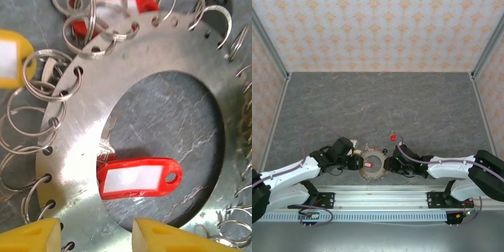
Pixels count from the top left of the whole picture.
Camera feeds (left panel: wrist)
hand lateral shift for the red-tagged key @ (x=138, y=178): 2.0 cm right
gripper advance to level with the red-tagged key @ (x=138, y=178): 3.3 cm
